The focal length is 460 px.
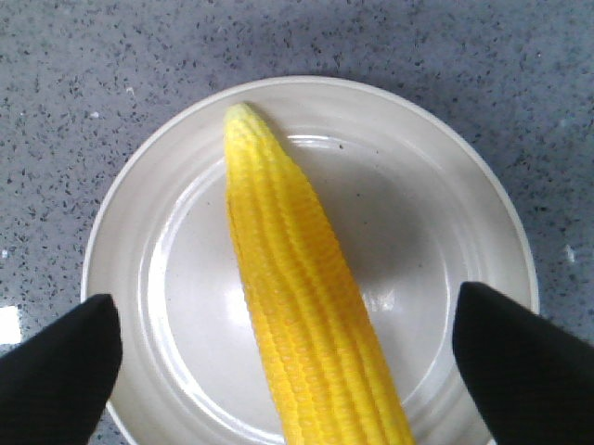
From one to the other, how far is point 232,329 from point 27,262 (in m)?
0.113

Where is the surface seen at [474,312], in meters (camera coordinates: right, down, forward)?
(0.044, 0.026, 0.110)

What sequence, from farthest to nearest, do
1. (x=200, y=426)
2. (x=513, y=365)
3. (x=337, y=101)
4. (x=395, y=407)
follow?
(x=200, y=426), (x=337, y=101), (x=395, y=407), (x=513, y=365)

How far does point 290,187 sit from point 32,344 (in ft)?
0.361

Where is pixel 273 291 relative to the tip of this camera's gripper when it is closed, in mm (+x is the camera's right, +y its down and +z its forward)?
(-5, 3, 50)

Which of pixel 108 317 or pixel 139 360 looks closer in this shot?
pixel 108 317

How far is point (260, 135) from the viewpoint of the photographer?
193 millimetres

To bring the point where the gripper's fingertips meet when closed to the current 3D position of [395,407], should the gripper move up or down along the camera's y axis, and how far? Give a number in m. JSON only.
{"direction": "down", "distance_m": 0.044}

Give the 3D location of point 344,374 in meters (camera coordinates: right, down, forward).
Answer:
(0.021, 0.061, 0.164)

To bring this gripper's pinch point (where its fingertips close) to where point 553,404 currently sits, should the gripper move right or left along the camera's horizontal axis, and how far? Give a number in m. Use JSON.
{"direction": "right", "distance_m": 0.047}

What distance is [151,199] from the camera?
215 mm

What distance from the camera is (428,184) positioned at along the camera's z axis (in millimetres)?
205

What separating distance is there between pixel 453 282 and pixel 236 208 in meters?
0.104

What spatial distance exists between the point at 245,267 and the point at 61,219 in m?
0.117

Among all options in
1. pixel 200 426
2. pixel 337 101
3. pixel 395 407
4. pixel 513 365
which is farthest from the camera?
pixel 200 426

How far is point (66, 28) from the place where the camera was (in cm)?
23.5

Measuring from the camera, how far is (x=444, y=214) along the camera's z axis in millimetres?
206

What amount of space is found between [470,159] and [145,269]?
0.505 ft

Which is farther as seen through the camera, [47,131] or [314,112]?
[47,131]

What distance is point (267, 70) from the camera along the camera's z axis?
0.224 meters

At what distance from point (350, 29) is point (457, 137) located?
0.075m

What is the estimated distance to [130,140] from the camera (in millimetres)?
232

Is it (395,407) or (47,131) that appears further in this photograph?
(47,131)

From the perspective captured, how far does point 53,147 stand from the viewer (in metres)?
0.237

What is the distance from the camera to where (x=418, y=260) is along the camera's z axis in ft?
0.695

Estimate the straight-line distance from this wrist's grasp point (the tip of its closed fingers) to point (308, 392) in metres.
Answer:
0.060

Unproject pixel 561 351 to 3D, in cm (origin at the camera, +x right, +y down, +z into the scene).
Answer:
(5.0, 2.7, 8.4)
